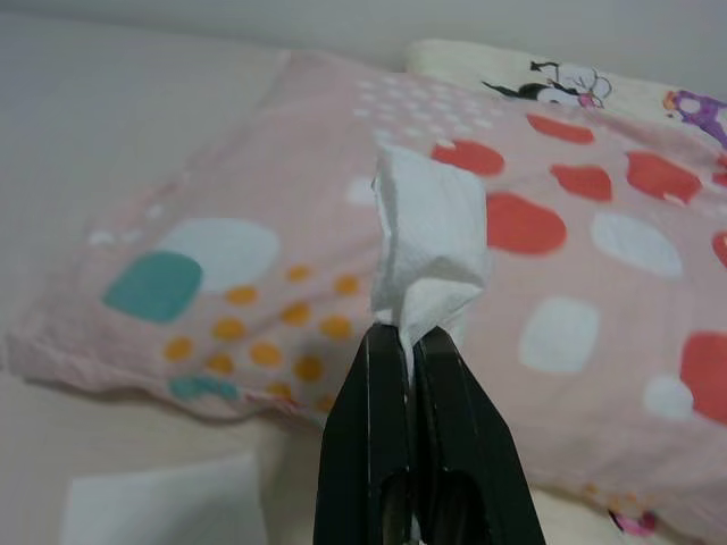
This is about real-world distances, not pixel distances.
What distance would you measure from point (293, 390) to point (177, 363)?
0.06 metres

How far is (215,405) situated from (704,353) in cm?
26.2

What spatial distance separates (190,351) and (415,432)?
0.19 m

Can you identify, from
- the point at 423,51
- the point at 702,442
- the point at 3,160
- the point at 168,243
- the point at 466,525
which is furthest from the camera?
the point at 423,51

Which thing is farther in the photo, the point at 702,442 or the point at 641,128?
the point at 641,128

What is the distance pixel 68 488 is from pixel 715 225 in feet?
1.42

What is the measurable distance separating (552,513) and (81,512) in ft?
0.90

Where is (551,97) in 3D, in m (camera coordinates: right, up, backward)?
(0.300, 0.275, -0.735)

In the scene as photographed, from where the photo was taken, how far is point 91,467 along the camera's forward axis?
0.28 metres

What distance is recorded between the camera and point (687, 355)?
0.23m

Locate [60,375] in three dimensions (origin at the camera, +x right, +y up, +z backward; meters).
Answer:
(-0.175, -0.062, -0.262)

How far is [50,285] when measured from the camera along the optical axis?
0.937 feet

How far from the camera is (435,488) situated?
0.222 feet

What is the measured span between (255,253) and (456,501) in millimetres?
205

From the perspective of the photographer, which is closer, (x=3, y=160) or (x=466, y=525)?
(x=466, y=525)

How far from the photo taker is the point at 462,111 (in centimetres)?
37.0

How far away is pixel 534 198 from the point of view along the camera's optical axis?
0.931ft

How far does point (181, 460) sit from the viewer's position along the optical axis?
0.936 ft

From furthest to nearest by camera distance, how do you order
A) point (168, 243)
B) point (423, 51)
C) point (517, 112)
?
point (423, 51) → point (517, 112) → point (168, 243)

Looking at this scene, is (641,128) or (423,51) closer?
(641,128)

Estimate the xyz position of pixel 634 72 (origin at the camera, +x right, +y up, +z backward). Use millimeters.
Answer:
(485, 352, -821)

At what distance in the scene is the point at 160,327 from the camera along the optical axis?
0.804 feet

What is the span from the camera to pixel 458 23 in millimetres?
789
